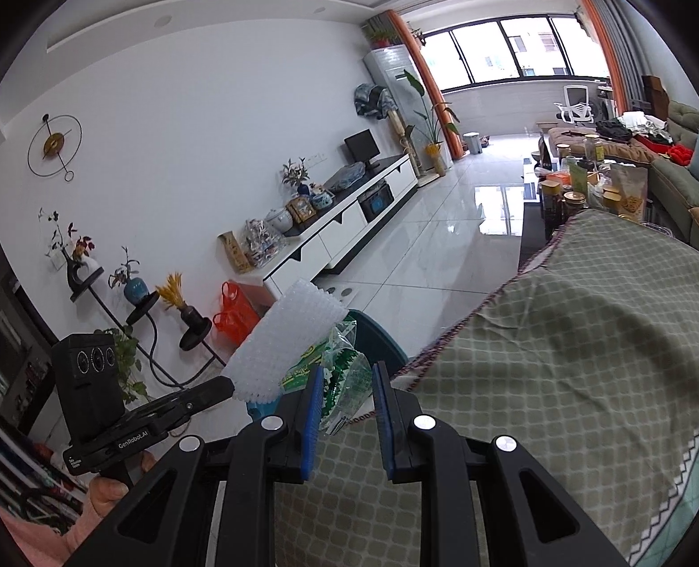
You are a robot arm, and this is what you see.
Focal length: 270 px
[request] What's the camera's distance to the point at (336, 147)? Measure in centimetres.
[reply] 225 centimetres
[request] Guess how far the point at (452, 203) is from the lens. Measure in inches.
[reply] 84 inches
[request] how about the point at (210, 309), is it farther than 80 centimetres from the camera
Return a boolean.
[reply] true
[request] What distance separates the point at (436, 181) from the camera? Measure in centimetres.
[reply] 269 centimetres
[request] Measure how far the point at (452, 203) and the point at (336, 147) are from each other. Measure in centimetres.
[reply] 112 centimetres
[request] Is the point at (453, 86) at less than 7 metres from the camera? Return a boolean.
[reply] true
